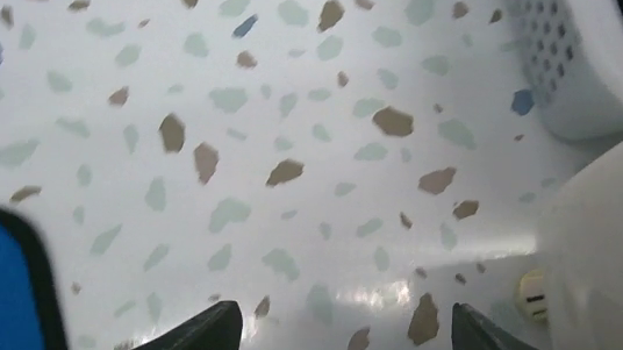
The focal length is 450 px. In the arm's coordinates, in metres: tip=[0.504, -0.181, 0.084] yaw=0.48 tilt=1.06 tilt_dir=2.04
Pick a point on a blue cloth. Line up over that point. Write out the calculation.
Blue cloth: at (18, 345)
Where the gripper would land: (347, 322)
Error right in the picture ≈ -0.147 m
Error up in the picture ≈ -0.011 m
Picture right, in the arm's axes = (cos(yaw), sin(yaw)) = (cos(0.48), sin(0.48)) = (0.887, 0.462)
Picture up, in the arm's axes = (-sin(yaw), cos(yaw)) = (-0.462, 0.887)
Move = error right × picture right + error up × picture up = -0.147 × (0.887, 0.462) + (-0.011) × (-0.462, 0.887) = (-0.125, -0.078) m
Target = tip + move = (0.504, -0.181) + (-0.125, -0.078) = (0.379, -0.259) m
Distance to move = √((-0.125)² + (-0.078)²) = 0.147 m
Already lined up (within 0.02 m)? 0.147 ≥ 0.02, so no
